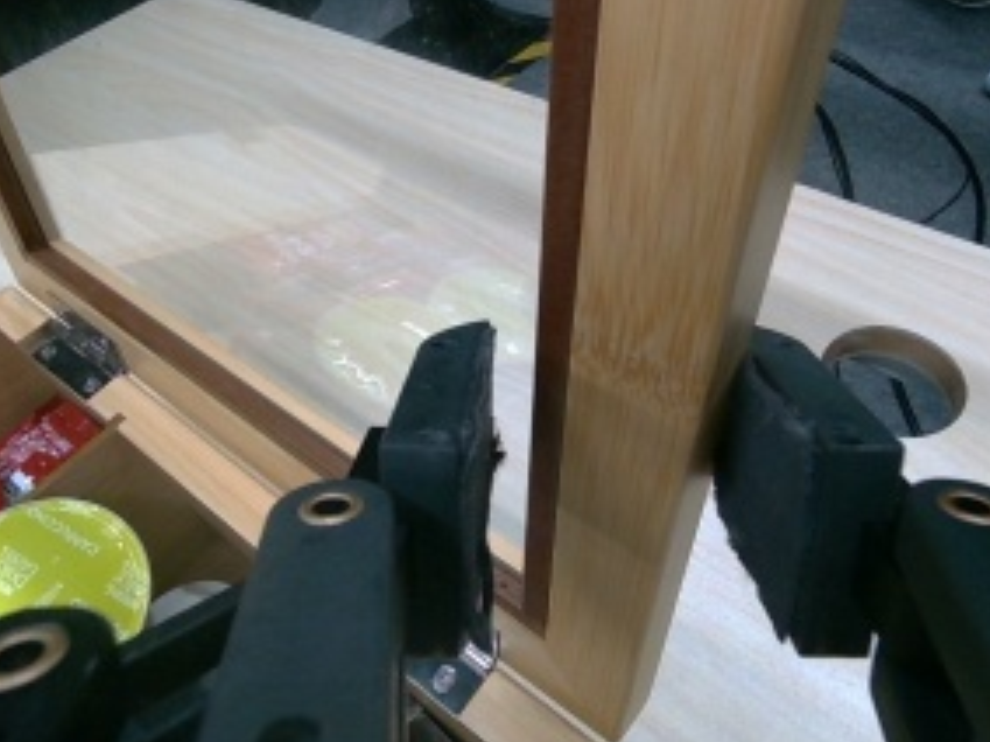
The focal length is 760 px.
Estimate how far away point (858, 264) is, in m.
0.315
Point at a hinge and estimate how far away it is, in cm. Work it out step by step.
Location: (78, 355)
Edge pixels: (60, 379), (98, 333)
Size in pixels = √((98 − 60)² + (379 − 333)²) = 60 px
Real size ≈ 1.6 cm
Distance = focal length × real size ÷ size in pixels = 760 × 1.6 ÷ 60 = 20.3 cm
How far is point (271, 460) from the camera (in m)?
0.183
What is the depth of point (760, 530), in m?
0.083
